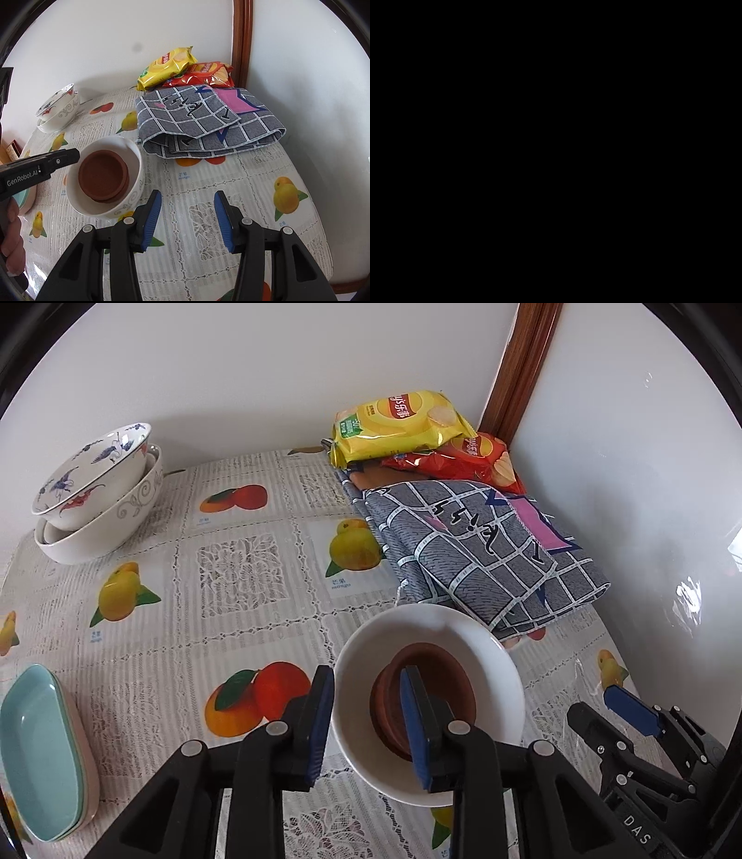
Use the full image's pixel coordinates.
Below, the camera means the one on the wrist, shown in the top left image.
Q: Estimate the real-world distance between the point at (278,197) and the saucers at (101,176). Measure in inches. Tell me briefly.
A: Around 10.2 inches.
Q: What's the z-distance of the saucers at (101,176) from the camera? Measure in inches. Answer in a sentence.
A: It's roughly 6.6 inches from the lens.
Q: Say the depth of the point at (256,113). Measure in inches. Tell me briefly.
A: Approximately 9.5 inches.
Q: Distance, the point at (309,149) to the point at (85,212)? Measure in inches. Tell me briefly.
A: Best guess: 18.8 inches.
